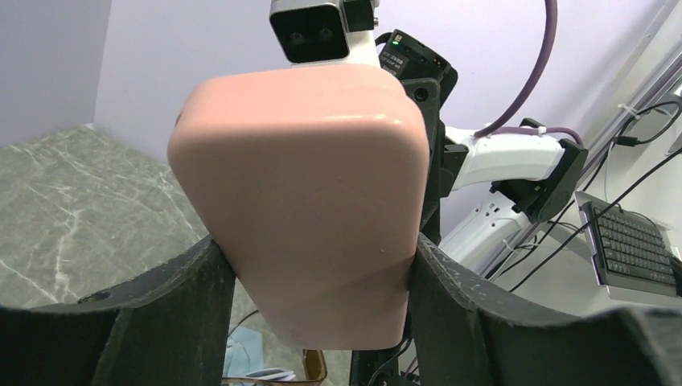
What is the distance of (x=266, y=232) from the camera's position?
0.107 metres

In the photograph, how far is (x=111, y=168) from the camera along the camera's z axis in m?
0.692

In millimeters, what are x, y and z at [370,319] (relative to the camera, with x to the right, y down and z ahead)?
(13, 55, 154)

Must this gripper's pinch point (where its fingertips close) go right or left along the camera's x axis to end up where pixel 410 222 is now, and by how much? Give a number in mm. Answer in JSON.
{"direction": "right", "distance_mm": 27}

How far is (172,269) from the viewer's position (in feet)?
0.317

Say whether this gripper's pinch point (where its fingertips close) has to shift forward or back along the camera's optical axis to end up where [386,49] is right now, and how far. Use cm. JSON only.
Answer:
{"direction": "forward", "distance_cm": 13.0}

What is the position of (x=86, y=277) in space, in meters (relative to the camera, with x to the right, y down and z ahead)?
(-0.354, 0.115, 0.479)

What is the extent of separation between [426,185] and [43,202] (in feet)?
2.073

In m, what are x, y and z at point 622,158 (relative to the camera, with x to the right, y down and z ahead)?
(0.584, -0.075, 0.709)

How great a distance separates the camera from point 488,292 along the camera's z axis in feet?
0.273

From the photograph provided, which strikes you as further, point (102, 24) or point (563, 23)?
point (102, 24)

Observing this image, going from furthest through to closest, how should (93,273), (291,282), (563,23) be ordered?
(563,23) > (93,273) > (291,282)

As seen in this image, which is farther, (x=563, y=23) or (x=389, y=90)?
(x=563, y=23)

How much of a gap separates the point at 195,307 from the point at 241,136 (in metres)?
0.053

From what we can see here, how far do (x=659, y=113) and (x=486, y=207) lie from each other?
0.418 metres

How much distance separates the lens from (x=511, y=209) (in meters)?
0.500

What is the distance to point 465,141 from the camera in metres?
0.373

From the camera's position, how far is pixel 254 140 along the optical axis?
82 mm

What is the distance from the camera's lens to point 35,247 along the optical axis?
18.97 inches

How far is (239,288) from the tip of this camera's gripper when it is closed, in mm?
489

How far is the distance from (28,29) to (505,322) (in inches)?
31.28

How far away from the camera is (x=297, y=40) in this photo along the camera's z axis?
208mm

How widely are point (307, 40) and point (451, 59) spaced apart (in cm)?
56.5

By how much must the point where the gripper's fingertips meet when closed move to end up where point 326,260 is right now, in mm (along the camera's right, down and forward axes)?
(2, 5, -31)

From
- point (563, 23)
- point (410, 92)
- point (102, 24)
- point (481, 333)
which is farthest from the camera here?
point (102, 24)

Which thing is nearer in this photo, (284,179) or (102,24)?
(284,179)

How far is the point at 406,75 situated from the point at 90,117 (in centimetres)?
81.7
